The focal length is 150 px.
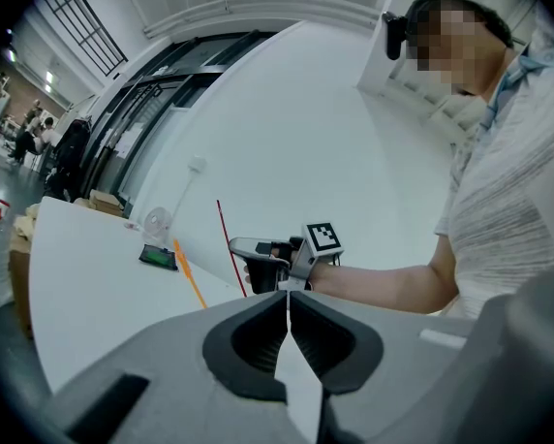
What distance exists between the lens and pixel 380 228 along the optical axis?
27.49 inches

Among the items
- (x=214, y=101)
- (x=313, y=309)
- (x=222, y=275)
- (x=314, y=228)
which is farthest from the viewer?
(x=214, y=101)

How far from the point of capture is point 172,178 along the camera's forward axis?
0.818 meters

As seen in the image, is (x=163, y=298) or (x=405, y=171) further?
(x=405, y=171)

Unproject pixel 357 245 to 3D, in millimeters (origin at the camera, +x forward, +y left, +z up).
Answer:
(690, -419, -125)

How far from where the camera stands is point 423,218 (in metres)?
0.694

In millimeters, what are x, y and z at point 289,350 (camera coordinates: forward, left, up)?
(288, -24, -313)

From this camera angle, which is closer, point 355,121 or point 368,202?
point 368,202

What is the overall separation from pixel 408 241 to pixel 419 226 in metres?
0.155

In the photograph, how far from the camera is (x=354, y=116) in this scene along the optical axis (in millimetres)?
817

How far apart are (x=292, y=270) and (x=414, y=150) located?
4.243ft

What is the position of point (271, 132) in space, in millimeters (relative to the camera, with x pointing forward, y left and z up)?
(824, 40, 555)

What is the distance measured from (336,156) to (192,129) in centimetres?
100.1

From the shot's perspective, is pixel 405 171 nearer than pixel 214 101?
Yes

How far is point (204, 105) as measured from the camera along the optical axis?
2.971ft

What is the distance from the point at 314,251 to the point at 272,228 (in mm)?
521

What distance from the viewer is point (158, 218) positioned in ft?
1.994

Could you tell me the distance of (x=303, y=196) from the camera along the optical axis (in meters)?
0.748

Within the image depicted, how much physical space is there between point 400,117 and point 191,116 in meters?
1.663

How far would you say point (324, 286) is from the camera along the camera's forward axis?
0.217 m

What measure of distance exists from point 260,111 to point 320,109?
416mm

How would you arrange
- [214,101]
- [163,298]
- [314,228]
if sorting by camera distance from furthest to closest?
[214,101]
[163,298]
[314,228]

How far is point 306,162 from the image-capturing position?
778mm
